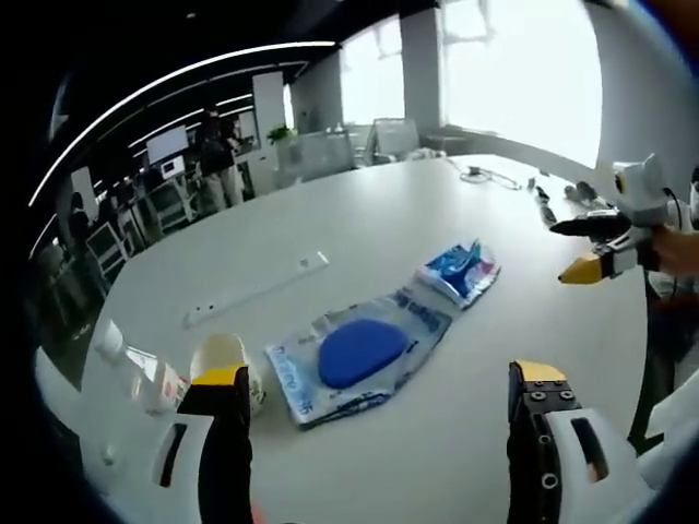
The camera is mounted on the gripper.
Q1. Tell me the distance from the camera to the point at (227, 186). (Unit: m) A rough figure will do.
A1. 2.0 m

Q2. By what amount is the point at (421, 76) deeper than the point at (192, 281)? (Unit: m) A rough figure will do.
A2. 1.6 m

Q3. Given the point at (197, 129) and the point at (381, 71), return the one farther from the camera.
A3. the point at (381, 71)

Q4. I need to know: is the point at (330, 374) over 0.38 m from the camera? Yes or no?
A4. no

